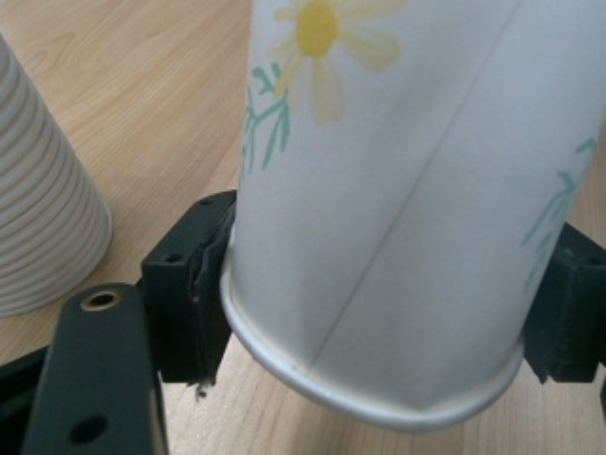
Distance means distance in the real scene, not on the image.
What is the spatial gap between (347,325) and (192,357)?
3.3cm

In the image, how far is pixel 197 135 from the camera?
0.24 m

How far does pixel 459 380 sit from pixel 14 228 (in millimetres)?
150

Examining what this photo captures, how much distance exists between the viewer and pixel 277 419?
0.495 ft

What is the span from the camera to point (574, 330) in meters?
0.07

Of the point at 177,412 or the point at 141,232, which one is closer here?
the point at 177,412

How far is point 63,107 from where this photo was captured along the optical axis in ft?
0.83

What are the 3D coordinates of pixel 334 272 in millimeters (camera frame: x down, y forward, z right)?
(7, 62, 5)

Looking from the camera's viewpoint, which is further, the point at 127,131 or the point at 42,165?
the point at 127,131

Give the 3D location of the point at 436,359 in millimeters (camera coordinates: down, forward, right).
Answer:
(21, 63, 21)

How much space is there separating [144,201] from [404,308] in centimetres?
17.9

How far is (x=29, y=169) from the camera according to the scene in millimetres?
145

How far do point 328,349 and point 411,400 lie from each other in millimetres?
17

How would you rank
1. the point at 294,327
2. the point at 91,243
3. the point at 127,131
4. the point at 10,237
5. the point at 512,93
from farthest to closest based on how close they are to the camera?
the point at 127,131 → the point at 91,243 → the point at 10,237 → the point at 294,327 → the point at 512,93

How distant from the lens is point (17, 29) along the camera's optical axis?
0.30 meters

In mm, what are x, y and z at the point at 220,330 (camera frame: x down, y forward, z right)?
(22, 88, -17)

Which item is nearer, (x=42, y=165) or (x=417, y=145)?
(x=417, y=145)

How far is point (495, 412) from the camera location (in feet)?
0.49

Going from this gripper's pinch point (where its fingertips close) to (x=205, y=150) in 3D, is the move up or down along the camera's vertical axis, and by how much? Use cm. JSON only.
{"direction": "up", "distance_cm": 4.4}

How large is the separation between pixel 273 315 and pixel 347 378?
0.053ft

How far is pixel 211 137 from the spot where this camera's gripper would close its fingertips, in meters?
0.16

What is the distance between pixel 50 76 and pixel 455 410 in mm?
301

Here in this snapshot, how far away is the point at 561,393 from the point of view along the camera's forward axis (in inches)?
6.05

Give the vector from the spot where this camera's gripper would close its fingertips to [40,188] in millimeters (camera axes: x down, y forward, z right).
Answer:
(-16, 41, -111)

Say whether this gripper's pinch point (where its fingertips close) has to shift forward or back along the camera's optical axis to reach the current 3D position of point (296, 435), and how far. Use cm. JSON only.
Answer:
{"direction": "forward", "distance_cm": 3.7}

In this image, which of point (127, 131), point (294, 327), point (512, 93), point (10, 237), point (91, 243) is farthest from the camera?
point (127, 131)

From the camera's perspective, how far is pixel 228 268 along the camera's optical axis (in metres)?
0.08
